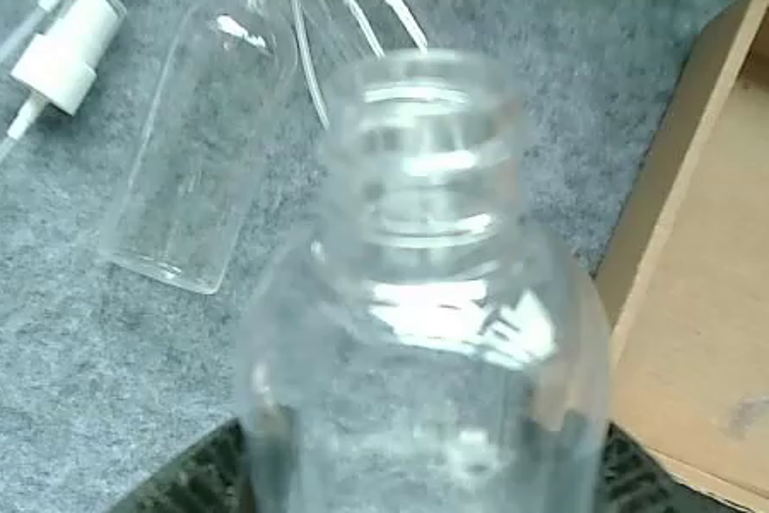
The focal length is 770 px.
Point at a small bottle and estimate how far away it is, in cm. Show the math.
Pixel: (176, 219)
Endpoints: (155, 95), (264, 135)
Apparent size = √((264 − 155)² + (135 − 95)²) = 116 px
True size ≈ 4.1 cm
Depth = focal length × true size / apparent size = 770 × 4.1 / 116 = 27.2 cm
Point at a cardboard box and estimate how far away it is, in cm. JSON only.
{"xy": [745, 276], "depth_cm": 28.5}
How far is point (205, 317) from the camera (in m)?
0.281
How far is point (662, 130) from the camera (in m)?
0.280
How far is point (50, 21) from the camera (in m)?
0.275
